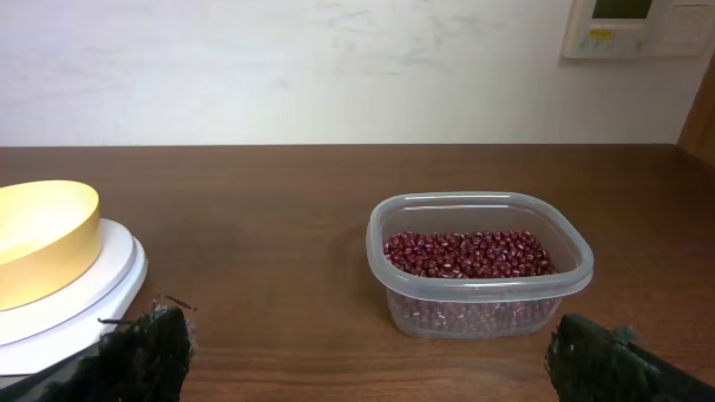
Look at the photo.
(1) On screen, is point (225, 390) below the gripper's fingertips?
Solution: Yes.
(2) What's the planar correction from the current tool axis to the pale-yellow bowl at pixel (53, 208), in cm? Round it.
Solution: Left: 28 cm, down: 8 cm.
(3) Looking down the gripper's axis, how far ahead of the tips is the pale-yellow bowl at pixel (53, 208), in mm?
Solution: 218 mm.
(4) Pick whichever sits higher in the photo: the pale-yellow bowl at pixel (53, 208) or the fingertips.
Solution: The pale-yellow bowl at pixel (53, 208).
